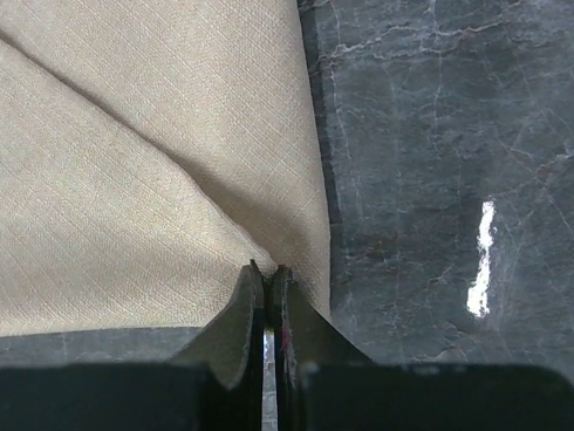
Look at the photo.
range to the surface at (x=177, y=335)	180 millimeters
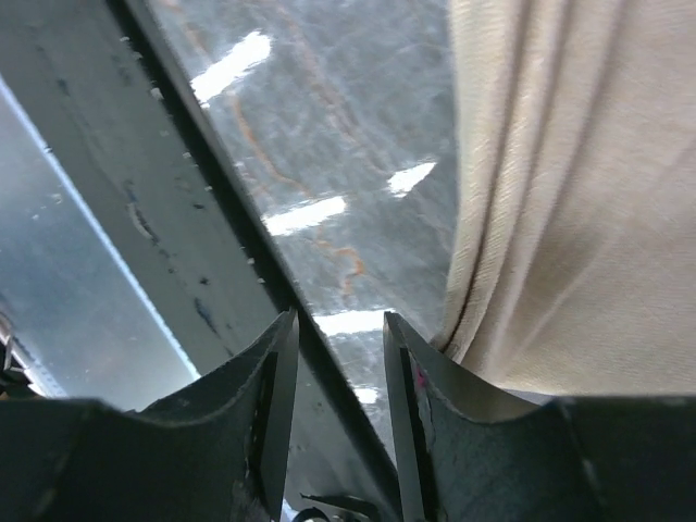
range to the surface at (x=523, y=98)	102 millimeters
